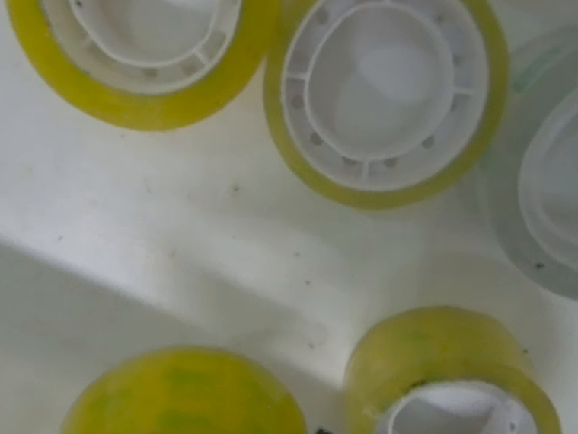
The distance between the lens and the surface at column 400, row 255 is 0.120 metres.
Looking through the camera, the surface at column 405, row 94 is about 0.106 metres away.
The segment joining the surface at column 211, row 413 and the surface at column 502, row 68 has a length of 0.072 metres.
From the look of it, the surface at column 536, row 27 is 0.100 metres from the camera.
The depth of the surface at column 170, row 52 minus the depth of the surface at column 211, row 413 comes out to 0.023 metres.
